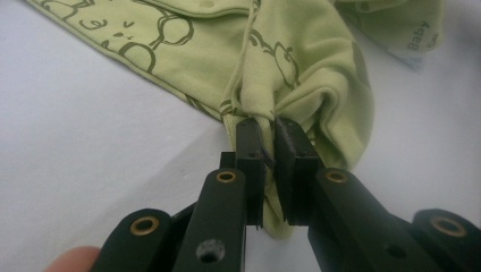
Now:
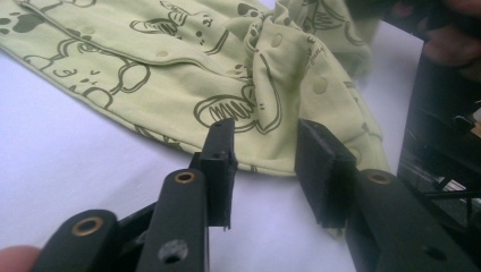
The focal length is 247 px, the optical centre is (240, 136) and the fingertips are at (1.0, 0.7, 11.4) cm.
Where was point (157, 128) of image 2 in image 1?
[212, 103]
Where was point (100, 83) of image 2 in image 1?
[137, 38]
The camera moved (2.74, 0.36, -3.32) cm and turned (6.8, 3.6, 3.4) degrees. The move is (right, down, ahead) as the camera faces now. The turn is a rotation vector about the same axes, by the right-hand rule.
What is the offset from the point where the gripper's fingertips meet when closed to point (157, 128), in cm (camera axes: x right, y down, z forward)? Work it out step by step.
Match in image 1: (212, 103)
Lens distortion: small
Corrected for the turn = (212, 103) rotated by (-6.8, -3.6, -3.4) degrees = (195, 135)
Parallax in x = 195 - 157 = 38 px
Pixels from centre = 195 - 240 = -45 px
Depth = (focal length × move right - pixels from centre × move ahead) / parallax = (247 × 2.74 - (-45) × (-3.32)) / 38 = (676.78 - 149.4) / 38 = 527.38 / 38 = 13.9 cm
Right of the camera = (x - centre x) × depth / focal length = (157 - 240) × 13.9 / 247 = -4.7 cm
Down from the camera = (y - centre y) × depth / focal length = (128 - 136) × 13.9 / 247 = -0.5 cm
From the fingertips = (right, down, depth) - fingertips = (-4.7, -0.5, 13.9) - (1.0, 0.7, 11.4) = (-5.7, -1.2, 2.5) cm
Between the fingers? no
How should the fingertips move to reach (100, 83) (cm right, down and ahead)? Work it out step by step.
Match in image 1: (137, 38)
Lens distortion: small
Corrected for the turn = (137, 38) rotated by (-6.8, -3.6, -3.4) degrees = (118, 75)
Parallax in x = 118 - 100 = 18 px
Pixels from centre = 118 - 240 = -122 px
Depth = (focal length × move right - pixels from centre × move ahead) / parallax = (247 × 2.74 - (-122) × (-3.32)) / 18 = (676.78 - 405.04) / 18 = 271.74 / 18 = 15.1 cm
Right of the camera ≈ -8.7 cm
Down from the camera ≈ -3.3 cm
From the fingertips = (right, down, depth) - fingertips = (-8.7, -3.3, 15.1) - (1.0, 0.7, 11.4) = (-9.7, -4.0, 3.7) cm
Between the fingers? no
